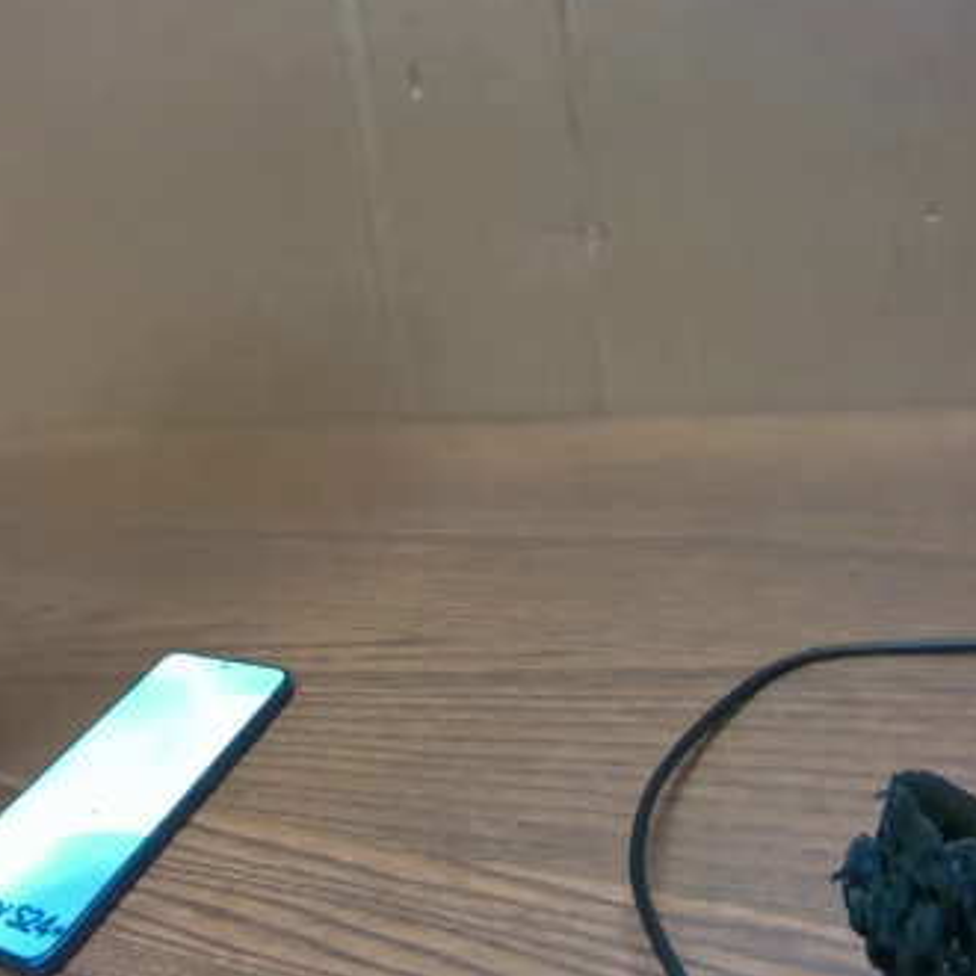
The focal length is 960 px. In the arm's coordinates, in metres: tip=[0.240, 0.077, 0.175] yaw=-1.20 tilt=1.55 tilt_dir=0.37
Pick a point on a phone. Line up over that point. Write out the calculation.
Phone: pixel (45, 871)
Where the gripper would land: below the image
Offset right in the image ≈ -0.169 m
Offset up in the image ≈ 0.180 m
Image right, in the arm's axes = (cos(yaw), sin(yaw)) = (cos(-1.20), sin(-1.20)) = (0.362, -0.932)
Image up, in the arm's axes = (-sin(yaw), cos(yaw)) = (0.932, 0.362)
Move = offset right × image right + offset up × image up = -0.169 × (0.362, -0.932) + 0.180 × (0.932, 0.362) = (0.107, 0.223) m
Target = tip + move = (0.240, 0.077) + (0.107, 0.223) = (0.347, 0.300) m
Distance to move = √(0.107² + 0.223²) = 0.247 m
Lined up already (within 0.02 m)? 0.247 ≥ 0.02, so no
